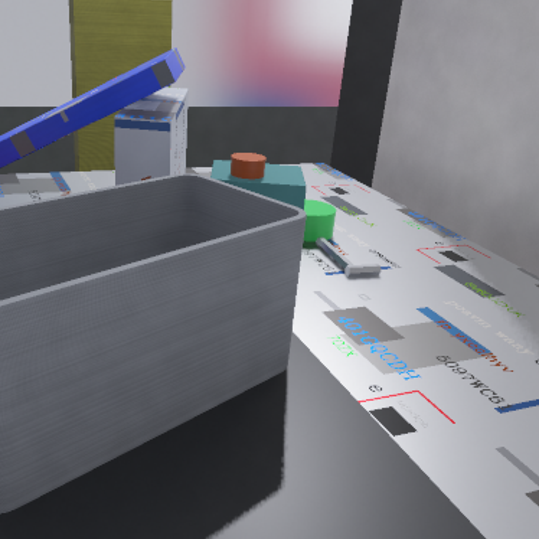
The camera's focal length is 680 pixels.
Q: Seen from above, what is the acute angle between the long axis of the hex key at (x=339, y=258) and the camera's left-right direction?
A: 71°.
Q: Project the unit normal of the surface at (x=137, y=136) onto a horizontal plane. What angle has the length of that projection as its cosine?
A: 0°.
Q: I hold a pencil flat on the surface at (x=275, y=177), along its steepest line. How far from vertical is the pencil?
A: 89°.
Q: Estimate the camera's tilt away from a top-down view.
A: 68°.
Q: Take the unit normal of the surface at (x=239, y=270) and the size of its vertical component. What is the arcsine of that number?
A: 0°.
